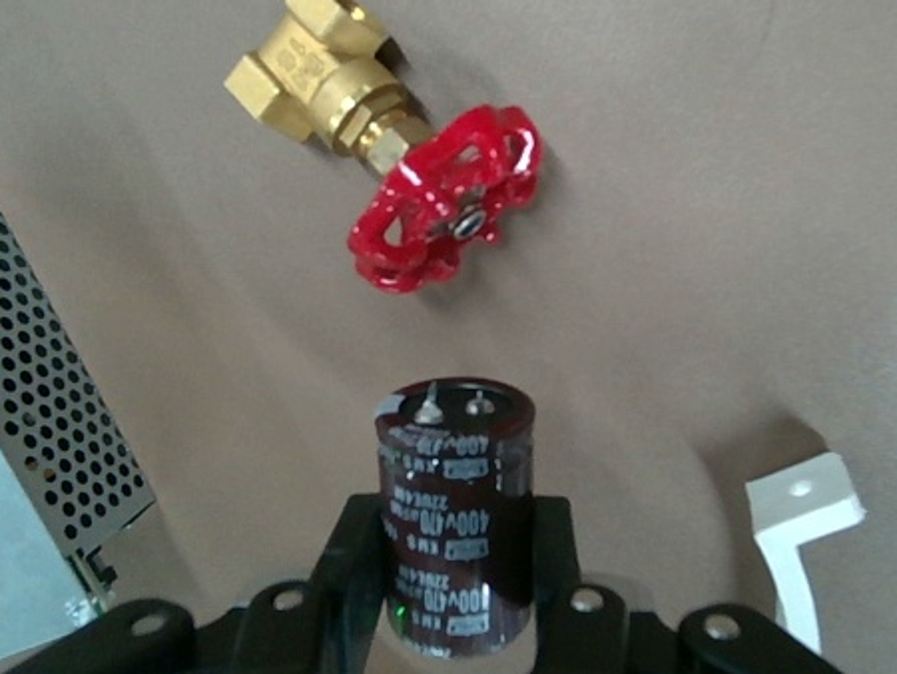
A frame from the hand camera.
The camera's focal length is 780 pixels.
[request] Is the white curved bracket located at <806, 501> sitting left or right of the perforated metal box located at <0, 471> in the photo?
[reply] right
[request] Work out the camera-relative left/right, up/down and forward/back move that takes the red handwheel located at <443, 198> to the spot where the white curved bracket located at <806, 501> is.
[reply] right by 85 mm; down by 70 mm; forward by 26 mm
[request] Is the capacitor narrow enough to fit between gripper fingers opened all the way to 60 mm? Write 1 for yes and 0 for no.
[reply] 1
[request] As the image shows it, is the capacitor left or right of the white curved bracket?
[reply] left
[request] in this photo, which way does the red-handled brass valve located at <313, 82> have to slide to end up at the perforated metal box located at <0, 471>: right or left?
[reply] left
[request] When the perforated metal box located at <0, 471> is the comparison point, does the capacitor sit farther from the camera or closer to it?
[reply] closer
